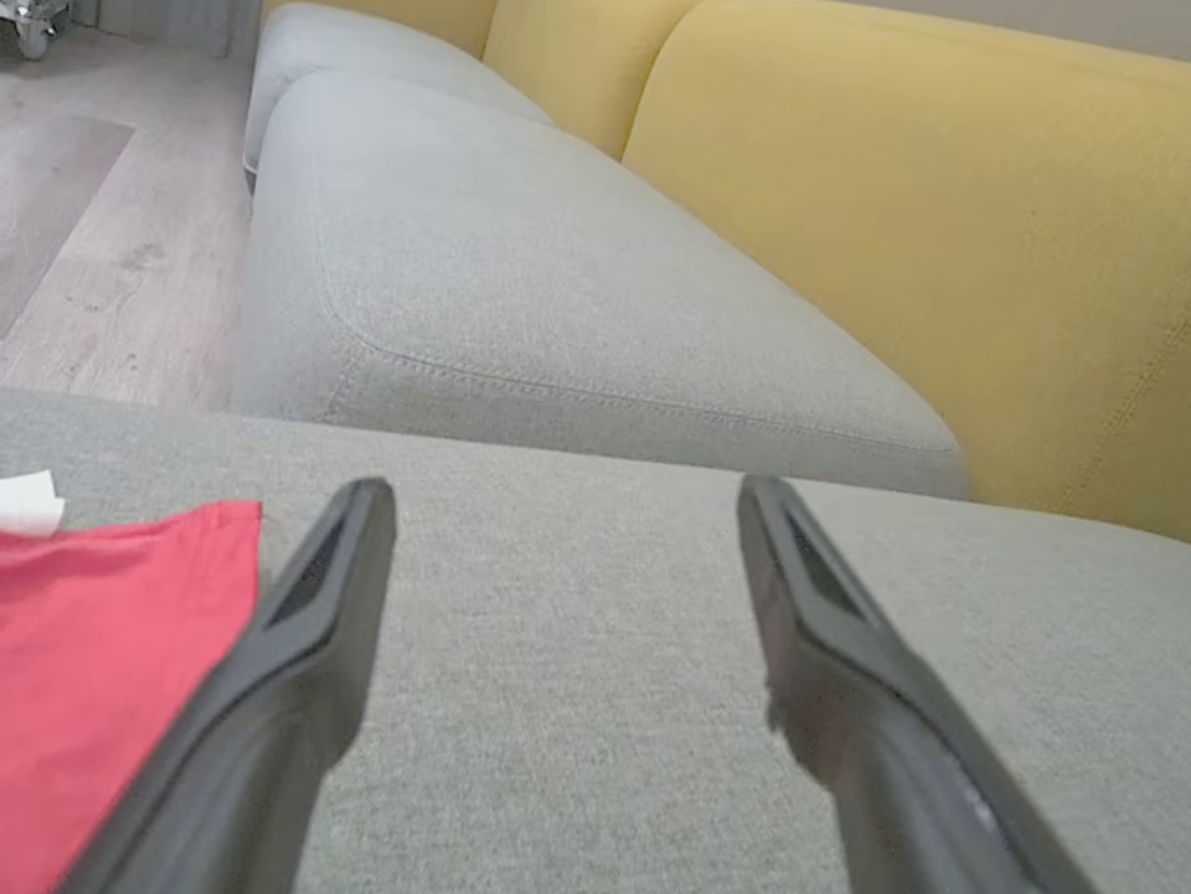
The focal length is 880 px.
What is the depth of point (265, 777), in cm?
6.9
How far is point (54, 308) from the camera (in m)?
1.132
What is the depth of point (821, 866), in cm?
20.9
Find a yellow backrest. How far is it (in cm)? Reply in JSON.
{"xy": [1123, 240], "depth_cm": 68.8}
